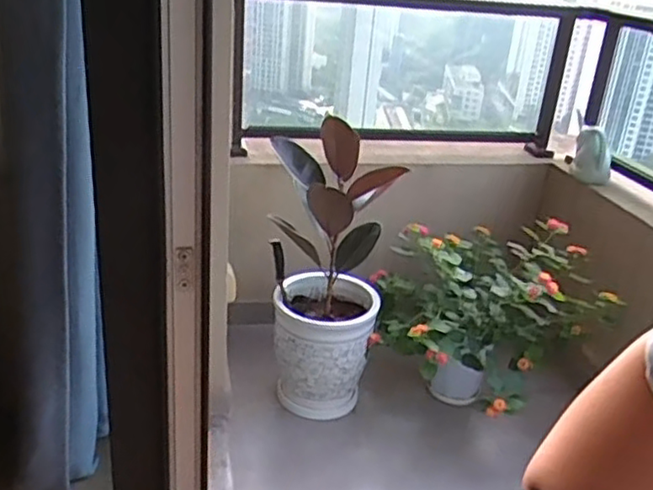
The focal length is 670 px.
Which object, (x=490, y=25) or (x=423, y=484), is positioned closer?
(x=423, y=484)

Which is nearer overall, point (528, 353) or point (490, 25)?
point (528, 353)

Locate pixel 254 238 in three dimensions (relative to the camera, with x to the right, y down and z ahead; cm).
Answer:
(-17.8, -1.6, 167.0)

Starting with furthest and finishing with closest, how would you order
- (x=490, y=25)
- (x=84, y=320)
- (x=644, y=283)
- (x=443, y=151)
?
(x=490, y=25) → (x=443, y=151) → (x=644, y=283) → (x=84, y=320)

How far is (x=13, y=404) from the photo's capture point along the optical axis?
1.543 meters

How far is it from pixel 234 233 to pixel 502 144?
66.8 centimetres

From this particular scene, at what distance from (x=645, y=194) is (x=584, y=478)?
1217 millimetres

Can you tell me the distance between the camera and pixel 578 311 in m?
1.467

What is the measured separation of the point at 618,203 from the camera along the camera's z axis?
4.773ft

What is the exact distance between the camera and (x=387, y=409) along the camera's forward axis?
1695 millimetres

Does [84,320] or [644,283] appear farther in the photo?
[644,283]

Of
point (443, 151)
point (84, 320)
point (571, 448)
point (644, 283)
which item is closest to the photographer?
point (571, 448)

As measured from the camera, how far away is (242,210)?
1.629m

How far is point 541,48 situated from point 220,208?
1.583 metres

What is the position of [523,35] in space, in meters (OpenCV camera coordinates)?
(0.719, -0.762, 2.456)

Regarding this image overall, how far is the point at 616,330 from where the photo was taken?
1472 mm

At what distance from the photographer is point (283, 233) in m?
1.542

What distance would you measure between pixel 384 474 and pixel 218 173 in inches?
32.47

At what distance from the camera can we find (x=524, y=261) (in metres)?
1.542

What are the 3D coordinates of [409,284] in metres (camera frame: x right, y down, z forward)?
(0.201, 0.097, 1.633)

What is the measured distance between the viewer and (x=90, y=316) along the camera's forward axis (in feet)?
3.584

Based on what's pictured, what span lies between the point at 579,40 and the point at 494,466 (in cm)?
162.2

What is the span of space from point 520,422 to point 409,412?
0.884ft
